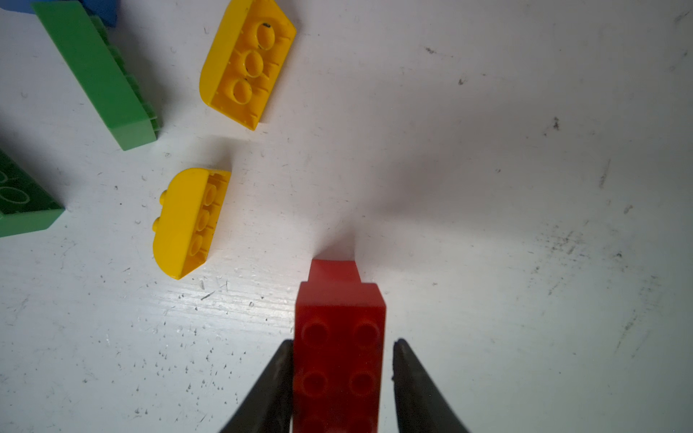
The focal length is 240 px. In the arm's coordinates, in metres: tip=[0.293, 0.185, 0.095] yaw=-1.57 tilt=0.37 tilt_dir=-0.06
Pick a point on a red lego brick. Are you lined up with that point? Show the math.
Red lego brick: pixel (340, 305)
Going straight down, the gripper lands at: (346, 352)
Offset right in the image ≈ -0.002 m
Offset up in the image ≈ 0.023 m
Image right, in the arm's axes = (cos(yaw), sin(yaw)) = (cos(-1.57), sin(-1.57)) = (0.001, -1.000)
Image up, in the arm's axes = (-sin(yaw), cos(yaw)) = (1.000, 0.001)
Move = offset right × image right + offset up × image up = -0.002 × (0.001, -1.000) + 0.023 × (1.000, 0.001) = (0.023, 0.002) m
Goal = tip + move = (0.293, 0.185) + (0.023, 0.002) = (0.316, 0.187) m
Distance to move = √(0.023² + 0.002²) = 0.023 m
Lined up (within 0.02 m)? 0.023 ≥ 0.02, so no
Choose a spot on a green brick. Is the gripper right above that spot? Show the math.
Green brick: pixel (75, 30)
Going straight down, the gripper lands at: (346, 352)
Offset right in the image ≈ -0.140 m
Offset up in the image ≈ 0.135 m
Image right, in the arm's axes = (cos(yaw), sin(yaw)) = (cos(-1.57), sin(-1.57)) = (0.001, -1.000)
Image up, in the arm's axes = (-sin(yaw), cos(yaw)) = (1.000, 0.001)
Move = offset right × image right + offset up × image up = -0.140 × (0.001, -1.000) + 0.135 × (1.000, 0.001) = (0.135, 0.140) m
Goal = tip + move = (0.293, 0.185) + (0.135, 0.140) = (0.428, 0.325) m
Distance to move = √(0.135² + 0.140²) = 0.194 m
Lined up (within 0.02 m)? 0.194 ≥ 0.02, so no
